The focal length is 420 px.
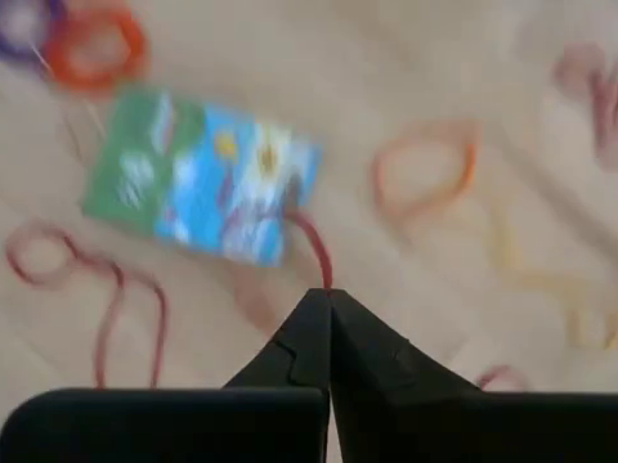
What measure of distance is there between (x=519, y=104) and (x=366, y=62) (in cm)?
9.8

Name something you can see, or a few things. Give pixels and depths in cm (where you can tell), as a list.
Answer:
- green printed box [200,180]: 21.8 cm
- red rubber band [322,257]

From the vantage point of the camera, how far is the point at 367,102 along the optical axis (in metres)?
0.252

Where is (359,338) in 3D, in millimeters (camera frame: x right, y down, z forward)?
(9, 20, 76)

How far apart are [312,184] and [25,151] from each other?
169 mm

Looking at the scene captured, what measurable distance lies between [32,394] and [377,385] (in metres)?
0.254

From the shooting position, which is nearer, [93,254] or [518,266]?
[93,254]

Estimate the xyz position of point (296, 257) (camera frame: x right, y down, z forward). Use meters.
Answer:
(-0.008, 0.016, 0.248)

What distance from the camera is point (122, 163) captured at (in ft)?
0.702

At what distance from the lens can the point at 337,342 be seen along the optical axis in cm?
8.2

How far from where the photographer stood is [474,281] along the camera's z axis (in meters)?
0.256

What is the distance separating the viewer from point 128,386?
239 mm

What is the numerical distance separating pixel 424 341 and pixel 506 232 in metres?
0.083

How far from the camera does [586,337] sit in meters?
0.261

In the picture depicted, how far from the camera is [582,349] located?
260 mm

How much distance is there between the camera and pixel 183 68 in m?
0.243
